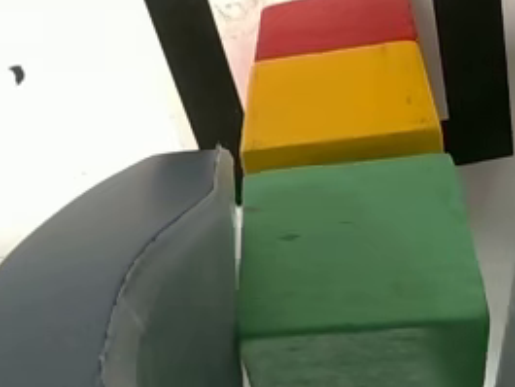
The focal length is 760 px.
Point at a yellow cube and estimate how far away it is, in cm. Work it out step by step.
Location: (343, 105)
Edge pixels: (245, 116), (430, 95)
Size in pixels = √((430 - 245)² + (116 - 95)²) = 186 px
True size ≈ 3.9 cm
Depth = focal length · true size / size in pixels = 760 · 3.9 / 186 = 15.9 cm
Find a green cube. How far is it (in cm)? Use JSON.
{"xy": [360, 286], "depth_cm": 11.9}
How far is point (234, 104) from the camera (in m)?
0.239
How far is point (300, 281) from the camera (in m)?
0.122
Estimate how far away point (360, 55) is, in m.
0.177
